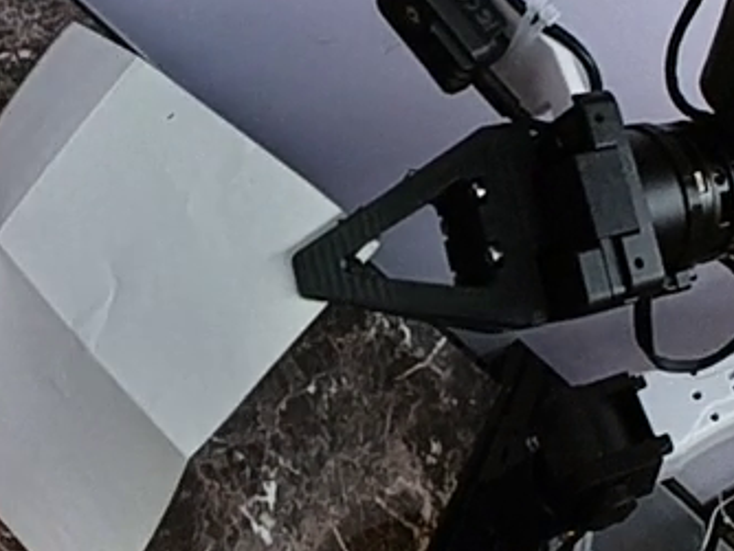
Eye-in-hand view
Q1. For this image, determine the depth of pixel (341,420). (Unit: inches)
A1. Around 20.5 inches.

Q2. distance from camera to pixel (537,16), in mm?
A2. About 258 millimeters from the camera.

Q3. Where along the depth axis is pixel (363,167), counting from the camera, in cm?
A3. I'd estimate 69.4 centimeters.

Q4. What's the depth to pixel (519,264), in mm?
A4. Depth: 242 millimeters.

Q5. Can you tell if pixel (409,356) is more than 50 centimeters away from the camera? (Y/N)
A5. Y.

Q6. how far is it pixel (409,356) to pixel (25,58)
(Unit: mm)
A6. Estimated: 401 millimeters.

